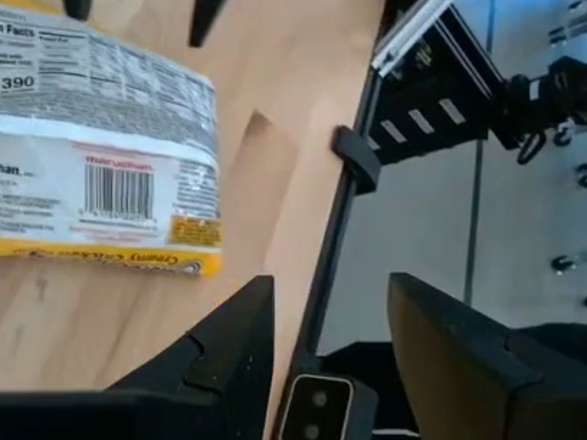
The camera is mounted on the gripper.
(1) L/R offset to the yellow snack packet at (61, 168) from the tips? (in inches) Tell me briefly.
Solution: Approximately 3.9 inches left.
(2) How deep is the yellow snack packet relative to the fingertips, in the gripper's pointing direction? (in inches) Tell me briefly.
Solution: Roughly 3.3 inches.
